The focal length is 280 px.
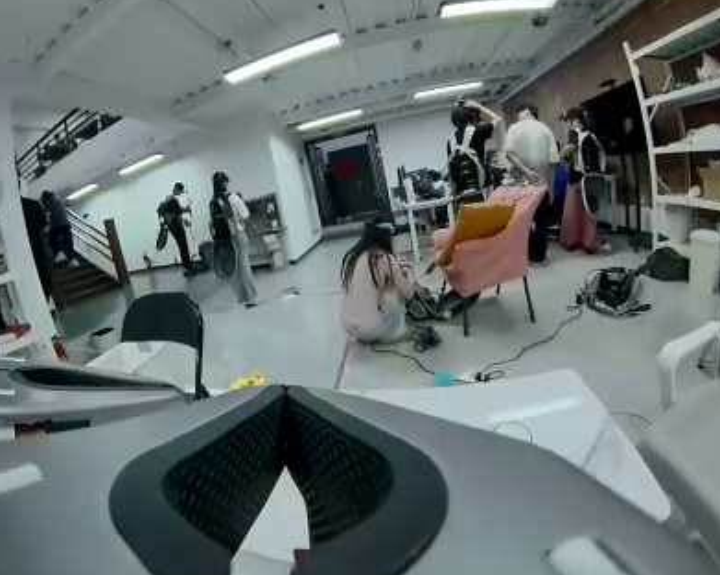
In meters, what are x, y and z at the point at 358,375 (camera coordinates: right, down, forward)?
(-0.001, 0.508, 1.632)

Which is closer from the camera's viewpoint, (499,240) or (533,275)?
(499,240)

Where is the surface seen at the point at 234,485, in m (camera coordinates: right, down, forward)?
(-0.036, 0.066, 0.076)

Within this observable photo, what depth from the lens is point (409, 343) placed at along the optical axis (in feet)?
6.131

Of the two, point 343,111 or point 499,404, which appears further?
point 343,111

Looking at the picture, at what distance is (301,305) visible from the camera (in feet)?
9.162

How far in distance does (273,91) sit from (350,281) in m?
3.533

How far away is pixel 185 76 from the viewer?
2227mm

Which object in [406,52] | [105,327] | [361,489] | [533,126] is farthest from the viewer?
[406,52]

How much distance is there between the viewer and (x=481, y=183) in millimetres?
2454

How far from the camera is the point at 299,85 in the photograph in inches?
137.39

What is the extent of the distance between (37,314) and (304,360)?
2054mm

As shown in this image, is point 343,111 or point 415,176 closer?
point 415,176

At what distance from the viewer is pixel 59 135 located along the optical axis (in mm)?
3009

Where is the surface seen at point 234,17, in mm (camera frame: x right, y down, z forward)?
(-977, -2402, 1615)

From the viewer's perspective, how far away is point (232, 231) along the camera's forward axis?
2.779 meters

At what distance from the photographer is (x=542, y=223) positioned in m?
2.753

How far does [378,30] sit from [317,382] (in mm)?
3534

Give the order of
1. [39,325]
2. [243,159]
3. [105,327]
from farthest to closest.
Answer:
1. [243,159]
2. [105,327]
3. [39,325]

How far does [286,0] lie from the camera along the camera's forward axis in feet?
5.321

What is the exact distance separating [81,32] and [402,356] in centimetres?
319.3

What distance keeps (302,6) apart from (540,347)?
10.619 feet

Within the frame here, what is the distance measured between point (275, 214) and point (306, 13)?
2.945 meters
